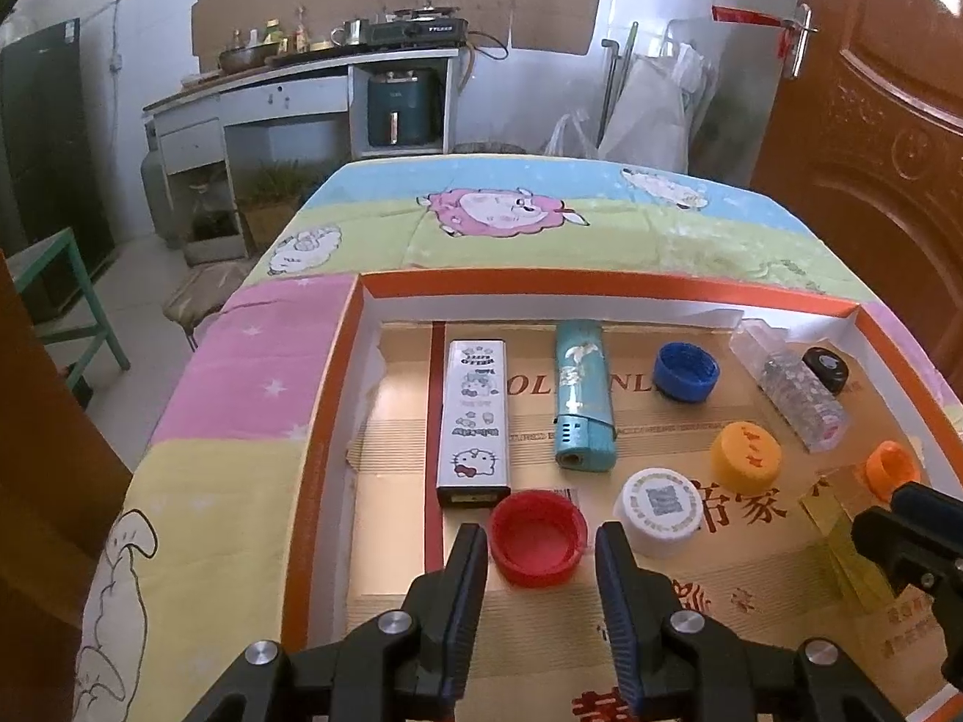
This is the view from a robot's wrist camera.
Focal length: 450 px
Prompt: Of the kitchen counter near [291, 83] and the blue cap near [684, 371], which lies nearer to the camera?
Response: The blue cap.

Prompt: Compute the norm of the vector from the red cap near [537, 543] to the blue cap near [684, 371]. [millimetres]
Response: Approximately 110 mm.

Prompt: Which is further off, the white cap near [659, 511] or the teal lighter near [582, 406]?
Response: The teal lighter.

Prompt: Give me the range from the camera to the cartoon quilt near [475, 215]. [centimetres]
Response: Approximately 32 cm.

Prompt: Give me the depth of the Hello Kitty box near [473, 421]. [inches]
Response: Approximately 6 in.

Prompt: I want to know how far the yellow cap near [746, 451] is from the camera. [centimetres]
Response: Approximately 16 cm.

